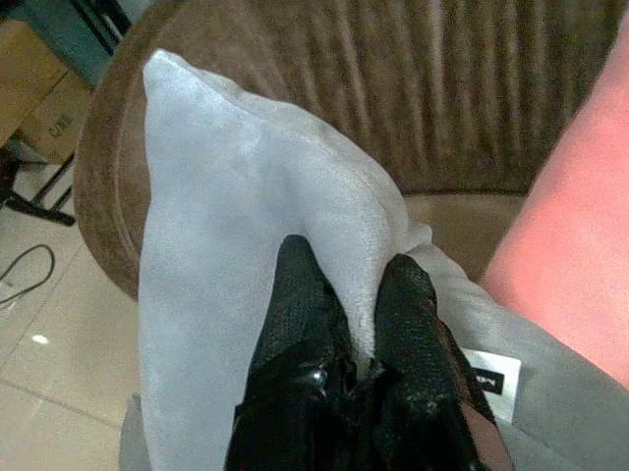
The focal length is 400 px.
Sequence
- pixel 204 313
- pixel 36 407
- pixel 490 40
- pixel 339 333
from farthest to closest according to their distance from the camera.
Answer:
pixel 36 407 > pixel 490 40 > pixel 204 313 > pixel 339 333

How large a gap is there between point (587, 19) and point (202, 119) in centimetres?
43.3

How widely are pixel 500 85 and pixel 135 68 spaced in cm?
41.4

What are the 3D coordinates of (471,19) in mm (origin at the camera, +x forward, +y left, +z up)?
(432, -169, 232)

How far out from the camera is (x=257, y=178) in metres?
0.120

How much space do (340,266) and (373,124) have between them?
47.6 centimetres

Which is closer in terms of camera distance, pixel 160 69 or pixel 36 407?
pixel 160 69

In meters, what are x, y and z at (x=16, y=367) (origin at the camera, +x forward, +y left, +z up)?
(1.107, 0.823, -0.371)

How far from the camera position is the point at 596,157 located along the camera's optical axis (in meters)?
0.313

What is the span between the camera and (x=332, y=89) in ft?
1.620

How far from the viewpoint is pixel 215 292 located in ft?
0.428

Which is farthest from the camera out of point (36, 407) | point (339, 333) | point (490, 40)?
point (36, 407)

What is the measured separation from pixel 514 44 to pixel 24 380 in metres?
1.329

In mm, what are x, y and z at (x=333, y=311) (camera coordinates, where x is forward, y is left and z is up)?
(64, -3, -13)

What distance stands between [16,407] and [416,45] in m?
1.253

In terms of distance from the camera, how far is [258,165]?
12.1cm

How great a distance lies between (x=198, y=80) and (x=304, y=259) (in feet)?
0.341

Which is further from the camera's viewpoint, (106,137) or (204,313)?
(106,137)

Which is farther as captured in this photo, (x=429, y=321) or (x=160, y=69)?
(x=160, y=69)

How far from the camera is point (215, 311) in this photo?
0.425 feet

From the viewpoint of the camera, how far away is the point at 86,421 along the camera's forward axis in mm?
961

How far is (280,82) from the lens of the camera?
0.488 metres

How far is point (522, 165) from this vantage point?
0.506 metres
